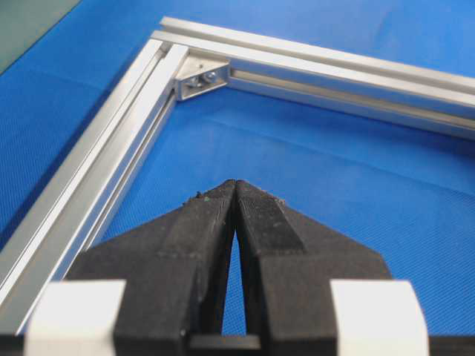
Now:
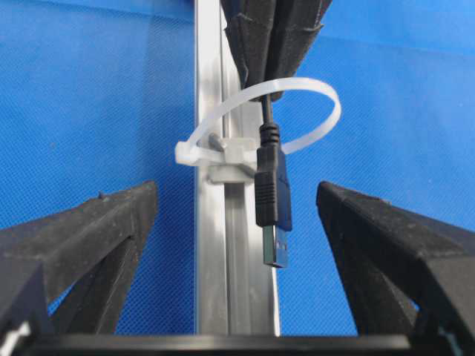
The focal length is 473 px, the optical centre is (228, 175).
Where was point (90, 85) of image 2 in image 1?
[451, 261]
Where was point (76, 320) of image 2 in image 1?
on the gripper
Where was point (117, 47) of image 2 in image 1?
[470, 228]
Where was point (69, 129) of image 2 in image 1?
[437, 301]
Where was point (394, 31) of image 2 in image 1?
out of view
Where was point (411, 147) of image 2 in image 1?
out of view
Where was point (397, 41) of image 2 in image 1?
out of view
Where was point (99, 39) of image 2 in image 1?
[452, 218]
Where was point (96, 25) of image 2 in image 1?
[449, 204]
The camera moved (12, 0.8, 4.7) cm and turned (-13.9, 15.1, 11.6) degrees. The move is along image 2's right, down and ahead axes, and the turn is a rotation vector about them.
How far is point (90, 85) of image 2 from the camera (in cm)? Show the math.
In image 1: (451, 261)
Lens distortion: small
Corrected for the turn = (451, 261) rotated by (13.9, -15.1, -11.6) degrees = (313, 113)
Disparity in x = 313 - 90 = 223 px
Pixels from centre = 313 - 228 = 85 px
Depth = (focal length × move right - pixels from centre × move ahead) / disparity = (473 × 12 - 85 × 4.7) / 223 = (5676 - 399.5) / 223 = 5276.5 / 223 = 23.7 cm
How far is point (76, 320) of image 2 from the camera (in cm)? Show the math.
In image 1: it moves with the camera, so can't triangulate
Depth by eye ≈ 11.1 cm
